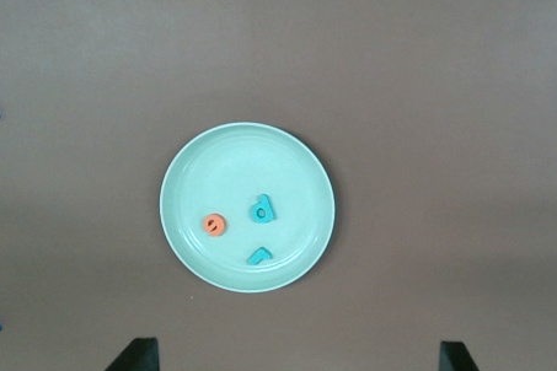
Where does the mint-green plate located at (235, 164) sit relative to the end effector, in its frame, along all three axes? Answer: left: 10.0 centimetres; up: 3.2 centimetres; forward: 39.3 centimetres
